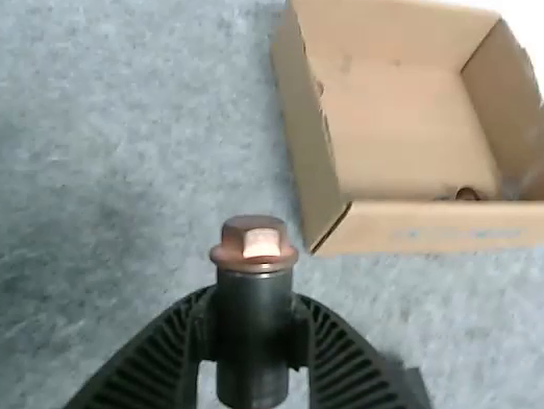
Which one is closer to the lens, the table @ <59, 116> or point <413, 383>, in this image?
point <413, 383>
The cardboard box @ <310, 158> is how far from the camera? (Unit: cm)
25.3
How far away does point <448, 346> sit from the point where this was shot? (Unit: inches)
9.8
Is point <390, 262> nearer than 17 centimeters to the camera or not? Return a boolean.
false
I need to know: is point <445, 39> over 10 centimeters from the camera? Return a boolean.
true
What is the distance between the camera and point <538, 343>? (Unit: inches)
10.5
